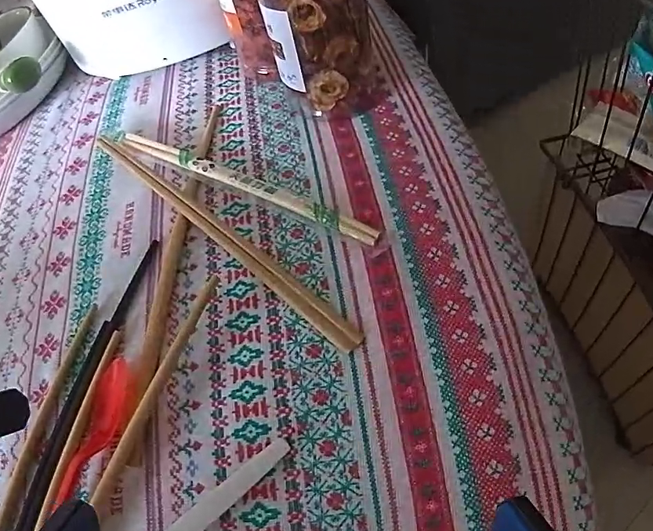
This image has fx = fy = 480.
| the spot at (385, 302) depth (metres) | 0.218 |
| the spot at (636, 305) compared to the spot at (278, 506), nearer | spot at (278, 506) |
| depth difference (the spot at (168, 64) farther than the spot at (50, 210)) (metres) | 0.048 |
| camera distance difference the spot at (587, 377) vs the spot at (188, 357) (metres) | 0.251 |
| estimated 3D distance, the spot at (278, 506) to the spot at (385, 302) (metres) | 0.101 |
